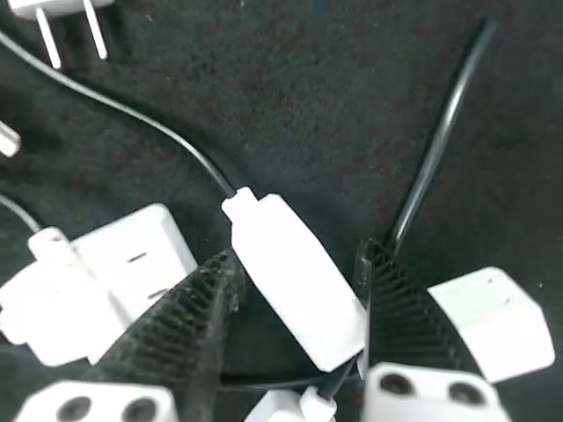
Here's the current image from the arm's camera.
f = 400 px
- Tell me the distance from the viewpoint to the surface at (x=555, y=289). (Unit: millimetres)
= 152
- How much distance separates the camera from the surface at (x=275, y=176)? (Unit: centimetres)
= 13.0
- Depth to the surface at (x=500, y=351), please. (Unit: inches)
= 4.7
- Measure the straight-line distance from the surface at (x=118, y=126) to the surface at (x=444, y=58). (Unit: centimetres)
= 10.5
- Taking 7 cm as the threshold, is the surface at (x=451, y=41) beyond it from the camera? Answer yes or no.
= Yes.
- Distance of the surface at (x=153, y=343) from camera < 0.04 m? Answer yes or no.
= No.
